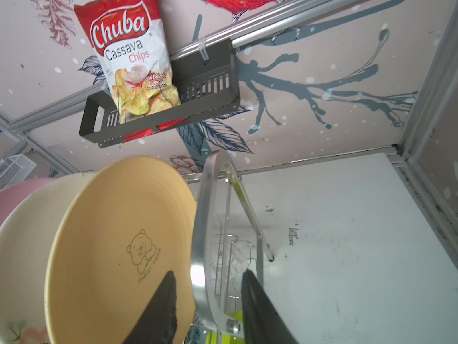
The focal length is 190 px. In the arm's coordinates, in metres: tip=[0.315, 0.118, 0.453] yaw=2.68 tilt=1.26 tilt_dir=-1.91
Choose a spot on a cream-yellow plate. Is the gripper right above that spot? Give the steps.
Cream-yellow plate: pixel (123, 238)
Where the gripper would land: below the image
Error right in the image ≈ -0.106 m
Error up in the image ≈ 0.059 m
Image right, in the arm's axes = (cos(yaw), sin(yaw)) = (cos(2.68), sin(2.68)) = (-0.895, 0.445)
Image up, in the arm's axes = (-sin(yaw), cos(yaw)) = (-0.445, -0.895)
Move = error right × image right + error up × image up = -0.106 × (-0.895, 0.445) + 0.059 × (-0.445, -0.895) = (0.069, -0.100) m
Goal = tip + move = (0.315, 0.118) + (0.069, -0.100) = (0.384, 0.018) m
Length of the move = √(0.069² + (-0.100)²) = 0.121 m
Lined up (within 0.02 m)? 0.121 ≥ 0.02, so no
